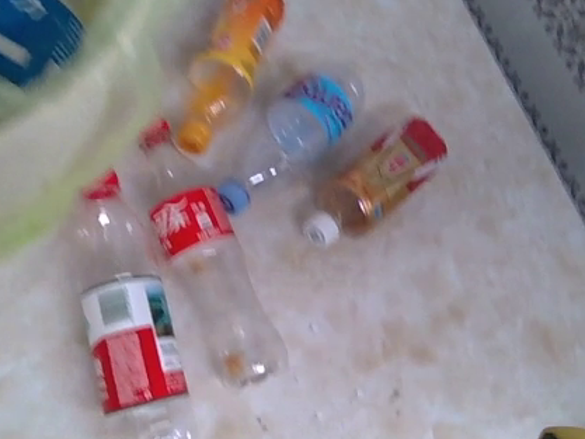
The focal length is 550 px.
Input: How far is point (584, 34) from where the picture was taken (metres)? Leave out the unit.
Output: 0.774
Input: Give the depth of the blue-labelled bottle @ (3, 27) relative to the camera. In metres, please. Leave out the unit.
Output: 0.230
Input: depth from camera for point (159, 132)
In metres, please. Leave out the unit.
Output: 0.479
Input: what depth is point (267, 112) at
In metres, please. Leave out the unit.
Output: 0.589
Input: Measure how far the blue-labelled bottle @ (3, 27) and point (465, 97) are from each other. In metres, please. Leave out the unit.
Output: 0.621
